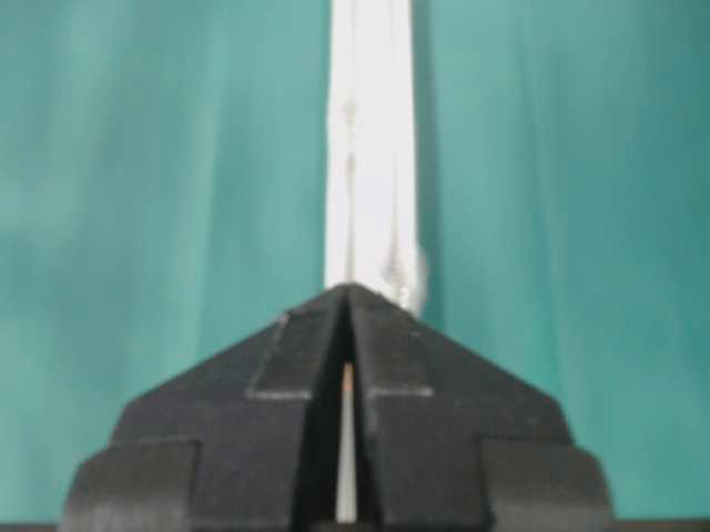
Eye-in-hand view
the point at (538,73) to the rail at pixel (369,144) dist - 0.160 m
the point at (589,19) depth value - 0.579 m
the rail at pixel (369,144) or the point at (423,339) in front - the point at (423,339)
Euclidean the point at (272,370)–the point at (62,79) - 0.522 m
